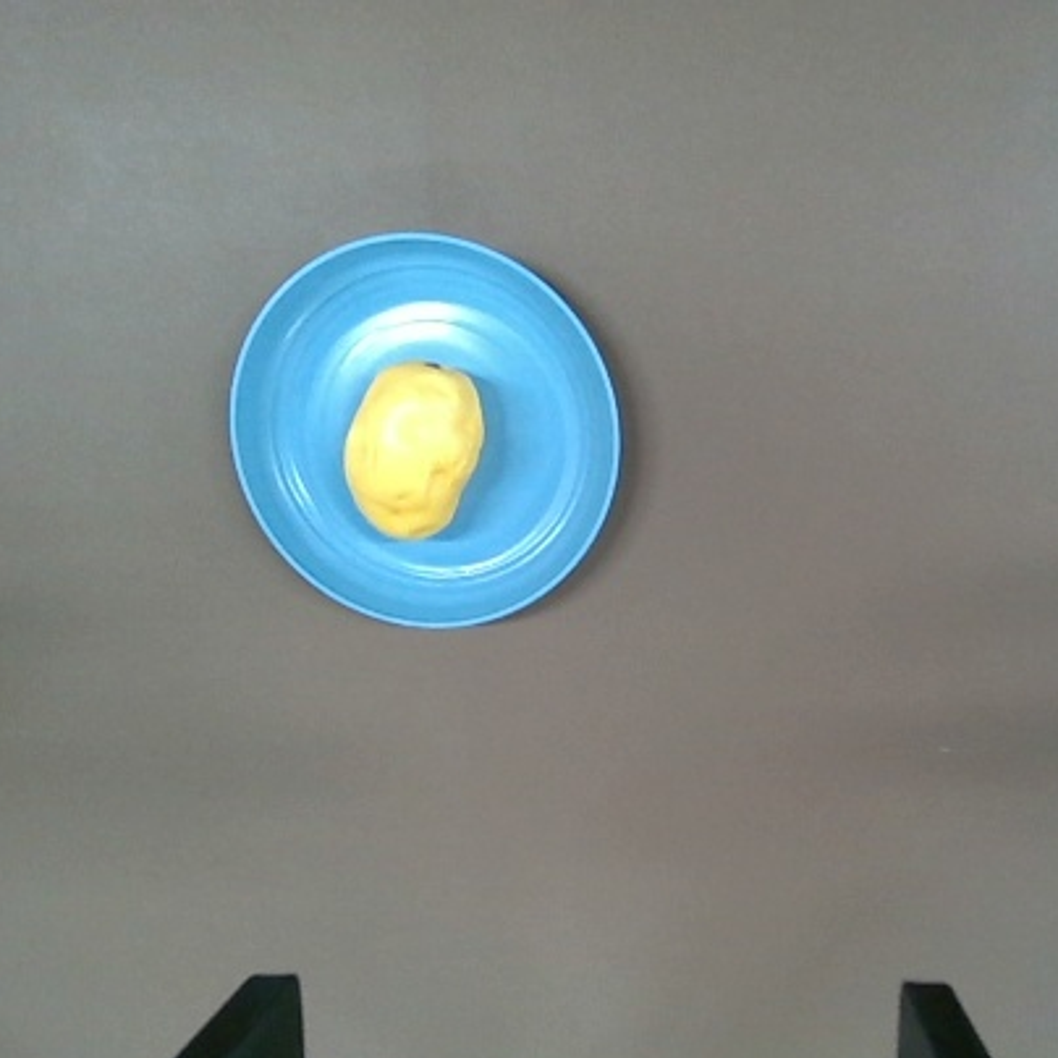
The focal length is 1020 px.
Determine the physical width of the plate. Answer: 0.203 meters.
